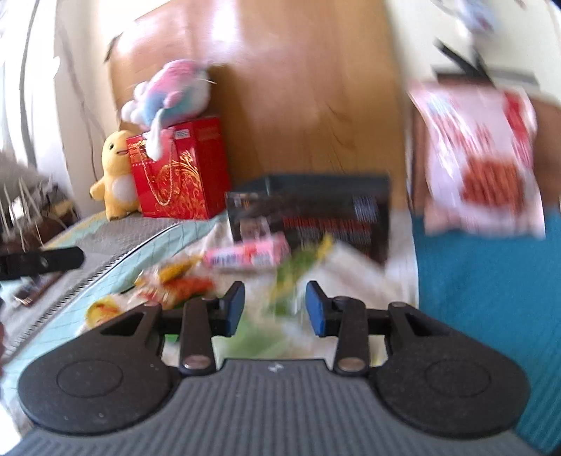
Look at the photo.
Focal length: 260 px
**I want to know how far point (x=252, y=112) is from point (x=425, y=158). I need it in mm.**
About 333 mm, straight-line.

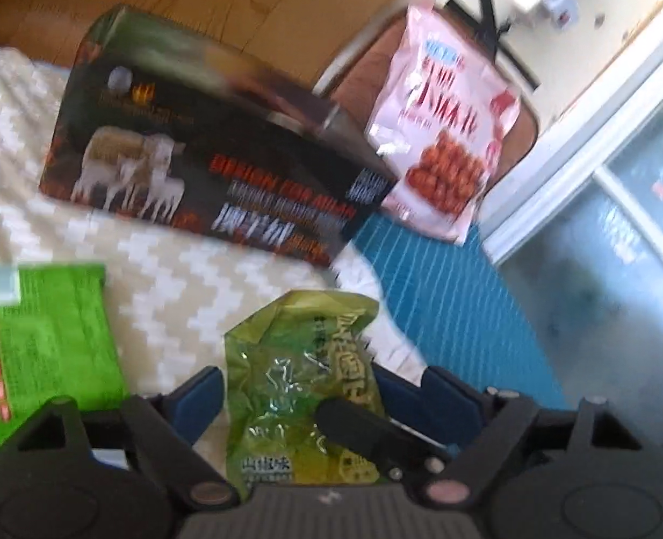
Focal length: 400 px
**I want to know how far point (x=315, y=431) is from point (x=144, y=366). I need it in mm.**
About 73 mm, straight-line.

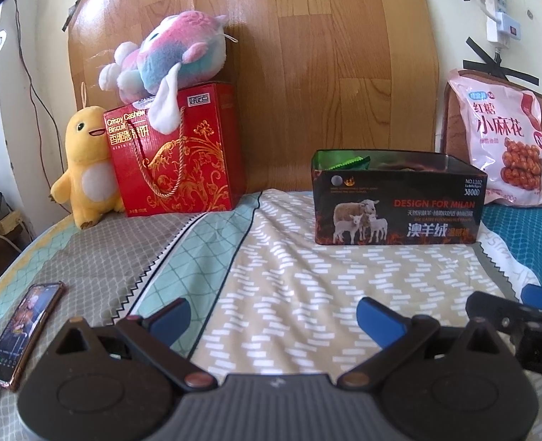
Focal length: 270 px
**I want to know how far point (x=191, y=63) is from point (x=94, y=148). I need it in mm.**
About 223 mm, straight-line.

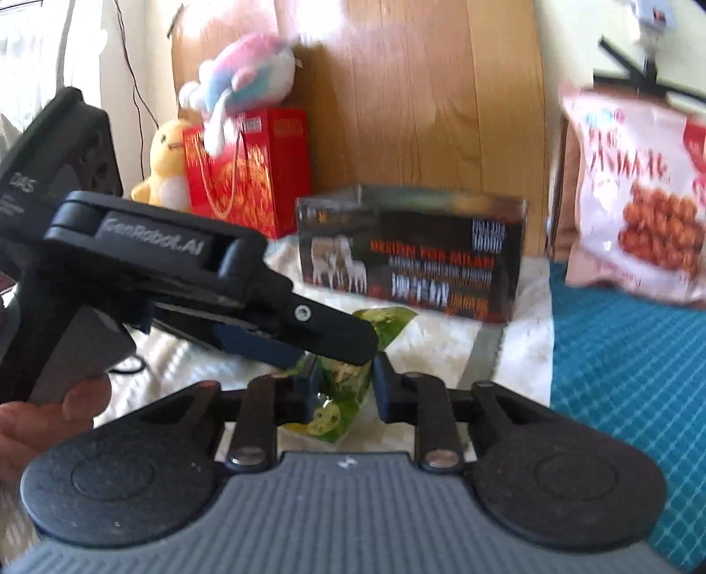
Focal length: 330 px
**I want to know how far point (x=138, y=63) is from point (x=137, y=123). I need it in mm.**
About 181 mm, straight-line.

